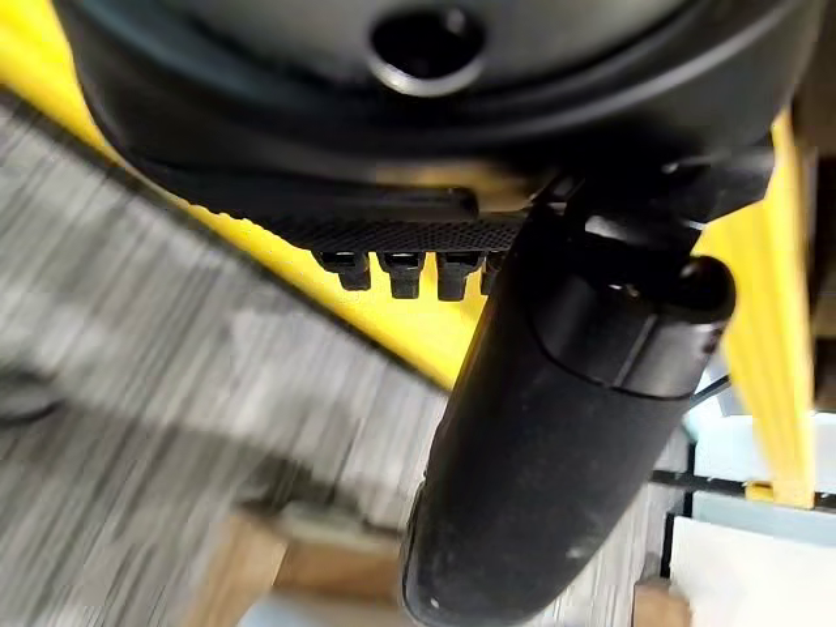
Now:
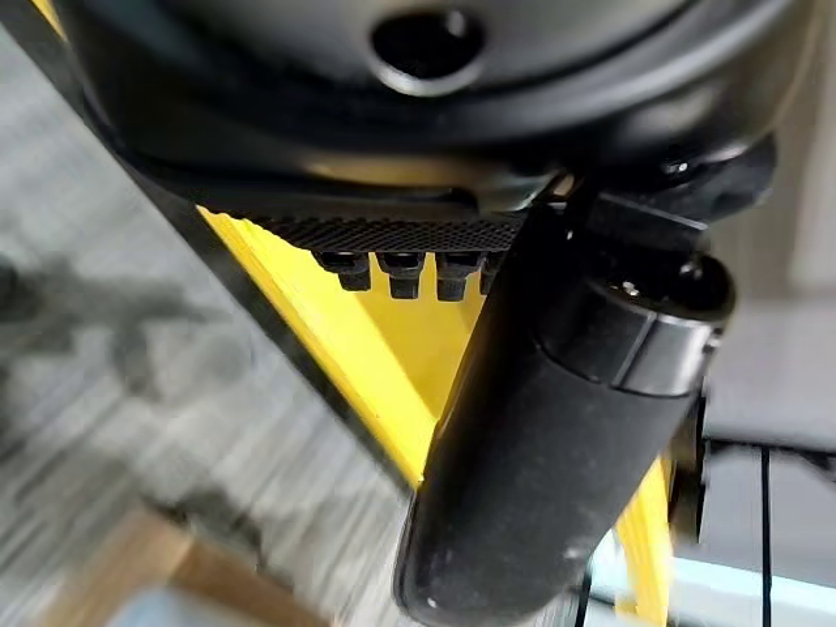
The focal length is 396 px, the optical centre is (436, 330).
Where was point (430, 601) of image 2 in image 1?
on the gripper
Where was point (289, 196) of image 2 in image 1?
on the gripper
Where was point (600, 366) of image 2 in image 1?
on the gripper
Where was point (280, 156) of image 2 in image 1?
on the gripper
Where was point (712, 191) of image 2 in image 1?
on the gripper
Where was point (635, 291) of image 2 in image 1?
on the gripper
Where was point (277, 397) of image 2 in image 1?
[334, 370]
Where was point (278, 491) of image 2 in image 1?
[361, 458]
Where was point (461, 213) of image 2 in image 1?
on the gripper
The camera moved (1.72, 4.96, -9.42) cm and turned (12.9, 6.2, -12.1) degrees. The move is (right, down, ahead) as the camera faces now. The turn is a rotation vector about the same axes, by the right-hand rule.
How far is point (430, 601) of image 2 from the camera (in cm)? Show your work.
Same point in image 1: it moves with the camera, so can't triangulate
Depth ≈ 9.9 cm
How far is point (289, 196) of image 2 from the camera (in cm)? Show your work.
Same point in image 1: it moves with the camera, so can't triangulate
Depth ≈ 6.2 cm
